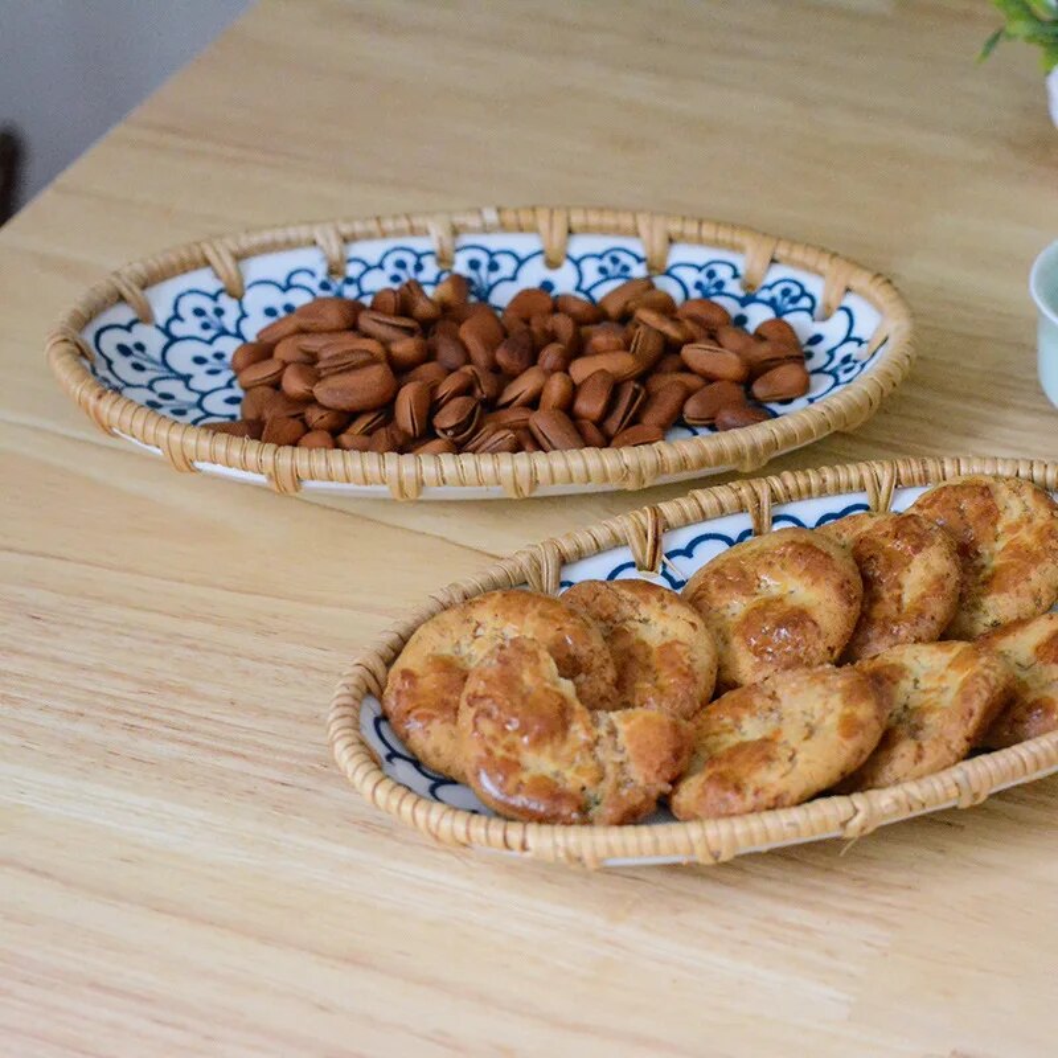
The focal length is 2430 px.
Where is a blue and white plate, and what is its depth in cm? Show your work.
Position in the image: (497, 273)
Edge pixels: (81, 332), (874, 306)
Apparent size = √((874 - 81)² + (332 - 306)²) = 793 px
Real size ≈ 26.0 cm
Distance = focal length × real size / apparent size = 2430 × 26.0 / 793 = 79.7 cm
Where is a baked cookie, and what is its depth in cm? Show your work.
Position in the image: (467, 644)
Edge pixels: (382, 708), (591, 623)
Apparent size = √((591 - 382)² + (708 - 623)²) = 226 px
Real size ≈ 5.6 cm
Distance = focal length × real size / apparent size = 2430 × 5.6 / 226 = 60.2 cm
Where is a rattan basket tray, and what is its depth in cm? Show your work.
Position in the image: (583, 253)
Edge pixels: (48, 352), (907, 325)
Apparent size = √((907 - 48)² + (352 - 325)²) = 859 px
Real size ≈ 27.7 cm
Distance = focal length × real size / apparent size = 2430 × 27.7 / 859 = 78.4 cm
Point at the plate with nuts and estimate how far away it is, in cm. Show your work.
Position in the image: (486, 353)
Edge pixels: (56, 360), (909, 340)
Apparent size = √((909 - 56)² + (360 - 340)²) = 853 px
Real size ≈ 26.6 cm
Distance = focal length × real size / apparent size = 2430 × 26.6 / 853 = 75.8 cm
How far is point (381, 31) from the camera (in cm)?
102.0
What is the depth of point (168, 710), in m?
0.645
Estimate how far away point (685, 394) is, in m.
0.735
